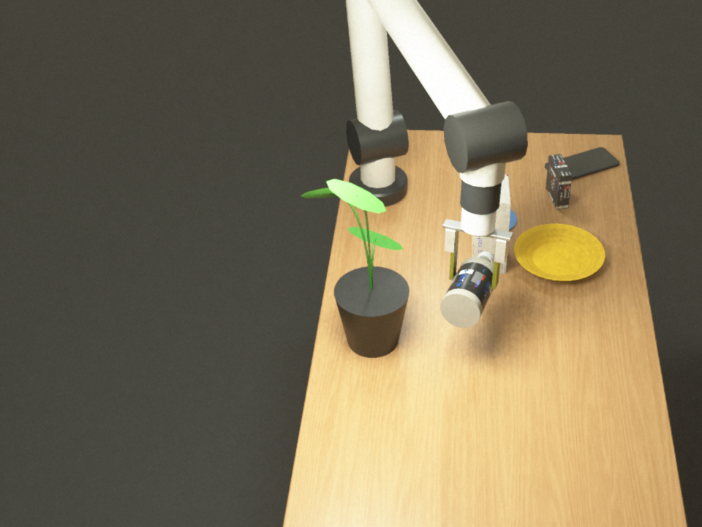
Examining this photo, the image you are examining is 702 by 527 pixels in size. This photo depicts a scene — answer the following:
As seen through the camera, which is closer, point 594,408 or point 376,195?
point 594,408

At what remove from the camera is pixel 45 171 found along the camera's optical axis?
11.810 feet

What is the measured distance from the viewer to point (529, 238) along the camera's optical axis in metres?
2.147

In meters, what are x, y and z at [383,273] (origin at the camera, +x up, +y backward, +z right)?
(-0.018, -1.924, 0.058)

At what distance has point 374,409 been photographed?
1.837m

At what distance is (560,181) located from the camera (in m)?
2.196

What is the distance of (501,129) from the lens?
1674 millimetres

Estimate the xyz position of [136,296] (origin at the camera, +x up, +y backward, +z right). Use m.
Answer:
(-0.094, -3.103, -0.617)

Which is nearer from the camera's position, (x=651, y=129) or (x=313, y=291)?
(x=313, y=291)

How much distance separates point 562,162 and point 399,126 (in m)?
0.346

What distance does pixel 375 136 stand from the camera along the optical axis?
217.7 centimetres

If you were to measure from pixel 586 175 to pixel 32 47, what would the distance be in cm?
269.8

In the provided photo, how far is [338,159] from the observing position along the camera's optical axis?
359.4 centimetres

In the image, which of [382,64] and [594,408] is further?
[382,64]

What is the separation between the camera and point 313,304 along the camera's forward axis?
120.07 inches

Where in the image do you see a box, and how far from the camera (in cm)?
(559,181), 219.8 cm

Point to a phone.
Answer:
(589, 162)

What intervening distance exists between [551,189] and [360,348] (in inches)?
23.93

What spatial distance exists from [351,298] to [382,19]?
498mm
